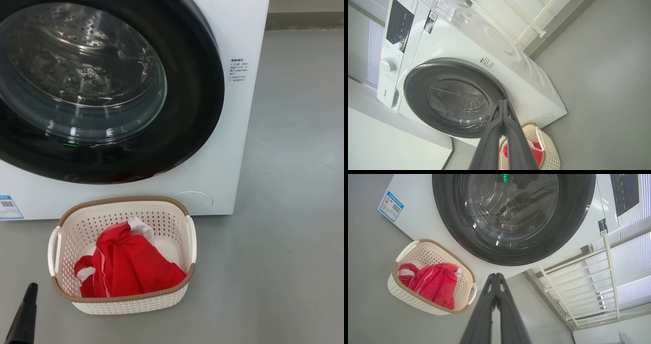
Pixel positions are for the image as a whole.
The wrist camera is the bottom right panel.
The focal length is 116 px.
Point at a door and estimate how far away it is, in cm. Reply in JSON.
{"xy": [513, 219], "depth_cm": 44.9}
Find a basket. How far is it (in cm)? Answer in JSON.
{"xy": [419, 254], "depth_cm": 46.4}
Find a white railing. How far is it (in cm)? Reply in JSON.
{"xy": [585, 275], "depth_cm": 156.2}
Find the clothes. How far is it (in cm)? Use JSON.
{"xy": [436, 285], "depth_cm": 39.3}
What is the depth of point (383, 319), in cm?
32.7
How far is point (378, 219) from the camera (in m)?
0.443
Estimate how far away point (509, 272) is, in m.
0.568
